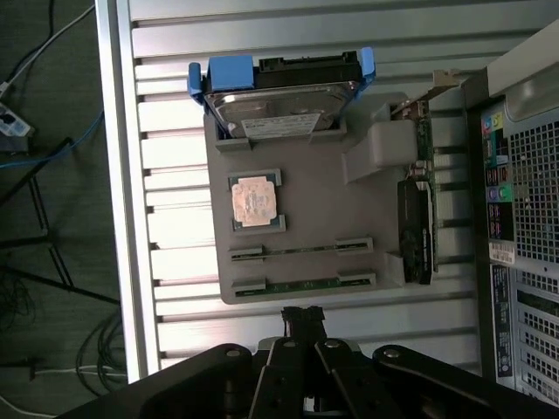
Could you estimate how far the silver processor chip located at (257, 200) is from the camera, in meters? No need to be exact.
It's roughly 0.35m from the lens.
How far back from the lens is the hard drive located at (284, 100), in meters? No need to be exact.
Somewhere near 0.23m.
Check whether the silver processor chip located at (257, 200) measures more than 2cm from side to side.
yes
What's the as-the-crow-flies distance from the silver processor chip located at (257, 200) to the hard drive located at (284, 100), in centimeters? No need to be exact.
My estimate is 14cm.
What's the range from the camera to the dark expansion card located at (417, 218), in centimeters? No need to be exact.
It's roughly 29cm from the lens.
